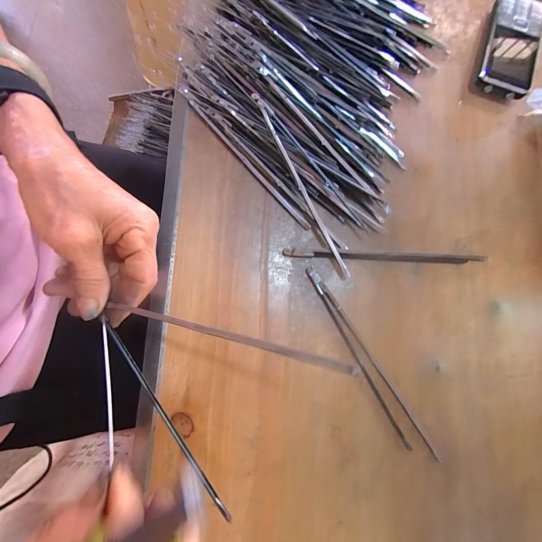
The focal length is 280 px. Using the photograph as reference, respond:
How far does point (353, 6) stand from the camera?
11.98 inches

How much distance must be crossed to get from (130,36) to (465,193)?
1.222 m

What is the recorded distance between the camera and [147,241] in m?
0.188

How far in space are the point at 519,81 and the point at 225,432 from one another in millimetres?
450

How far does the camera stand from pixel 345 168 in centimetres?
27.5

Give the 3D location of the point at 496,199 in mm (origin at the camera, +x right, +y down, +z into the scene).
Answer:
(224, -72, 300)

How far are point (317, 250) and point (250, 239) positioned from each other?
0.064 metres

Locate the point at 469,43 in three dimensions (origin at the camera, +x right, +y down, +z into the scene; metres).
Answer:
(0.219, -0.253, 0.329)

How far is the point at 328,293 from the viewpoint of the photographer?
0.260 meters

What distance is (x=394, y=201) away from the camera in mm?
285

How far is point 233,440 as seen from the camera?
0.231 metres

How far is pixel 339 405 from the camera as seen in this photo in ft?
0.805

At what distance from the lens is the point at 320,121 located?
276mm

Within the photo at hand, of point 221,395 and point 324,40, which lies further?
point 324,40

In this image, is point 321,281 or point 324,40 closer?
point 321,281

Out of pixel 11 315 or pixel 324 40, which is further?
pixel 324 40

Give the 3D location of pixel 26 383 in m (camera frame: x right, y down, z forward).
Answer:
(-0.237, 0.109, 0.259)

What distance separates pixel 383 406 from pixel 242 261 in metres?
0.173

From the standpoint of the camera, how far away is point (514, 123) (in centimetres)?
31.9

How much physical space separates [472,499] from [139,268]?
12.39 inches

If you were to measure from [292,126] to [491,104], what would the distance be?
0.222m
